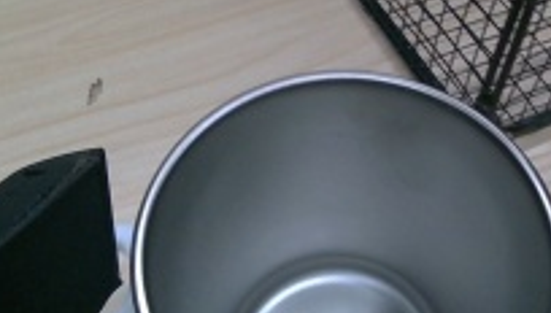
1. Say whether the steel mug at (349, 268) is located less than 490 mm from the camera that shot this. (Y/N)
Y
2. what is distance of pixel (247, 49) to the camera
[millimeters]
290
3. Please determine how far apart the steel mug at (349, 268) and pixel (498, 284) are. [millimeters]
64
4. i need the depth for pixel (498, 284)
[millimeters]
150
